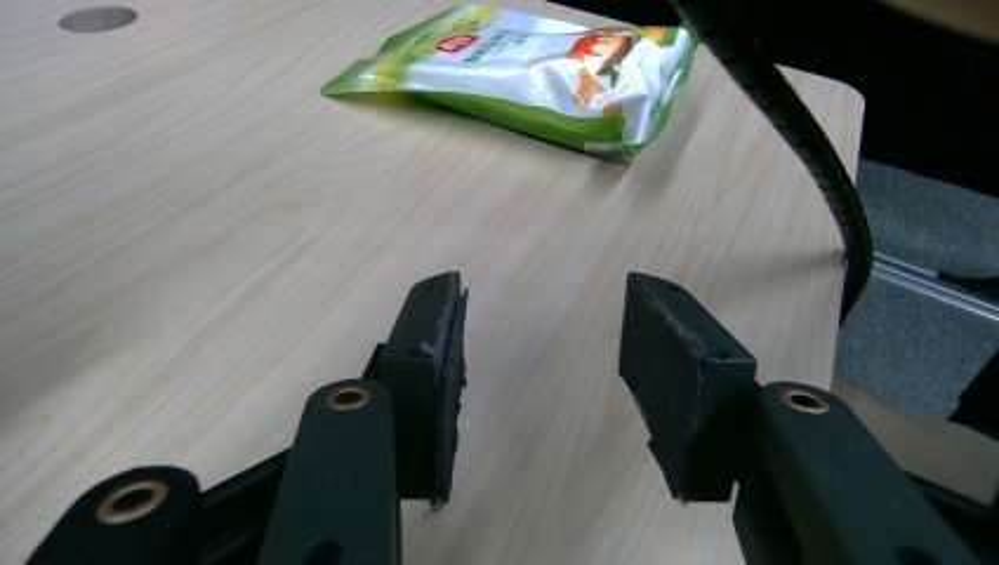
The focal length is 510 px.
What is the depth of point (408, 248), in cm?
23.6
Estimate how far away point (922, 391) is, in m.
0.94
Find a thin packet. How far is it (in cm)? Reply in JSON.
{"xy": [578, 85], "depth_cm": 27.7}
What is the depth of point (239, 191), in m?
0.26
